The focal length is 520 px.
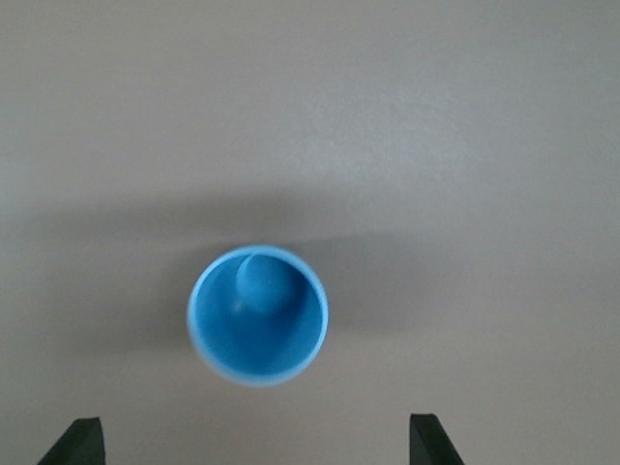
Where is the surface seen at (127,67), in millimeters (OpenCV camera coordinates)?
(-139, -126, 391)

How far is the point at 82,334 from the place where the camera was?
1.355ft

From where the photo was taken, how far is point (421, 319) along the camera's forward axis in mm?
414

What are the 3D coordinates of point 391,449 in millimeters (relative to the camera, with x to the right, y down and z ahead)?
(67, 178, 424)

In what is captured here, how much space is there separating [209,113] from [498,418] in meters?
0.335

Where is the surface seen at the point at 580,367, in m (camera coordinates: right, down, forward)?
(0.216, 0.108, 0.418)

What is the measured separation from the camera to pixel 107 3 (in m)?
0.386

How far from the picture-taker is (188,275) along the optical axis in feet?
1.341

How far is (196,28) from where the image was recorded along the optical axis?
0.389 meters

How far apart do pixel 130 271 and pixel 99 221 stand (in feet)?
0.151

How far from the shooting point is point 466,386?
41.9cm

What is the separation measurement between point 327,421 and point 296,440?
3.0 cm

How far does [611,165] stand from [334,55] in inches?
8.95

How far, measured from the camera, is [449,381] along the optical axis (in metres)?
0.419

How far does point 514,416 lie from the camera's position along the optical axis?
0.422 meters

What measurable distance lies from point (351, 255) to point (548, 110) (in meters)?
0.185

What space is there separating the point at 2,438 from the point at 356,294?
321 millimetres

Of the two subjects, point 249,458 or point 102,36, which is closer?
point 102,36

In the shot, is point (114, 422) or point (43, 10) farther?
point (114, 422)

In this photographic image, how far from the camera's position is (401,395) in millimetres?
420
